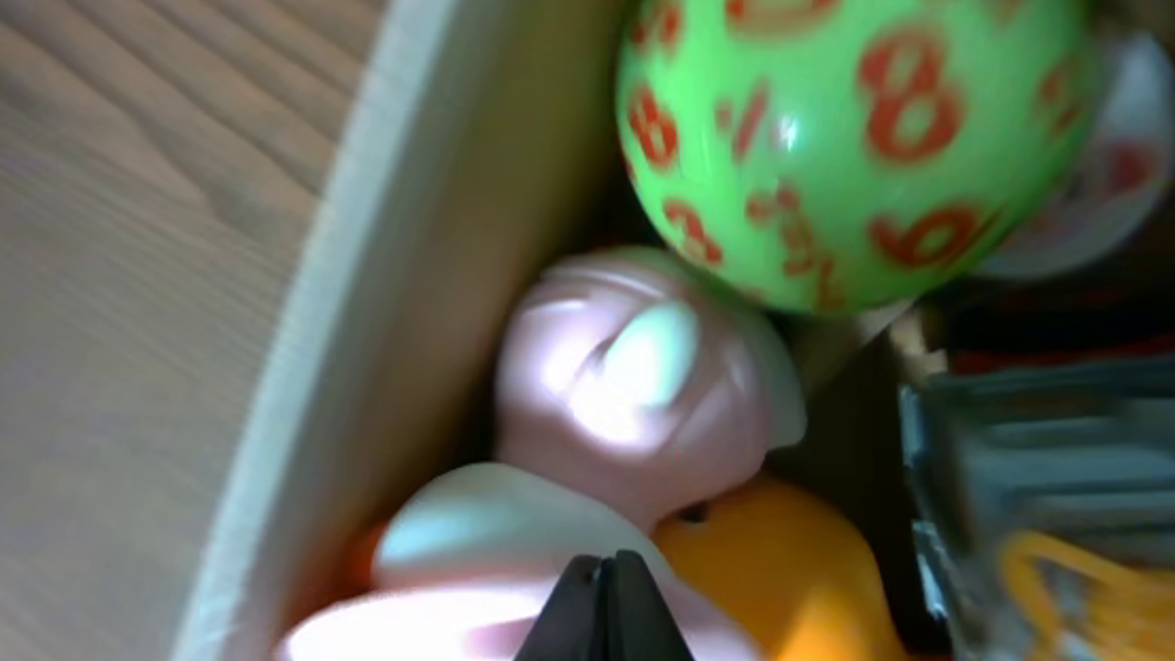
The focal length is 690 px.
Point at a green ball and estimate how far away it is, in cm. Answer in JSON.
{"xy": [855, 109], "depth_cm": 8.0}
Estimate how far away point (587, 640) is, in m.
0.07
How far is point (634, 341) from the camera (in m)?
0.11
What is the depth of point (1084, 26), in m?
0.08
